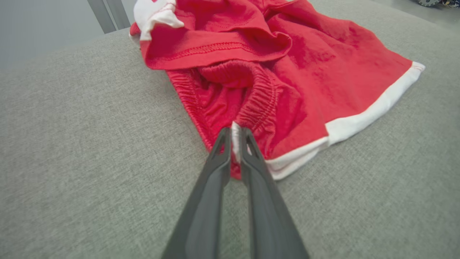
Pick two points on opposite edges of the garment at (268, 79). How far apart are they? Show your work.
Actual size: about 20.1 cm
Edges: (135, 18), (367, 125)
Apparent size = sqrt((367 - 135)^2 + (125 - 18)^2) = 255 px
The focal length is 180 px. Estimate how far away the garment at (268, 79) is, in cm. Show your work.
Distance = focal length * actual size / apparent size = 180 * 20.1 / 255 = 14.2 cm
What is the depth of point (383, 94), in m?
0.152
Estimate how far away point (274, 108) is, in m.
0.112
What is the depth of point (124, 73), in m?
0.173
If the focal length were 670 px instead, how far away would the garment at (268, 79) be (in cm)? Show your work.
Distance = focal length * actual size / apparent size = 670 * 20.1 / 255 = 52.8 cm
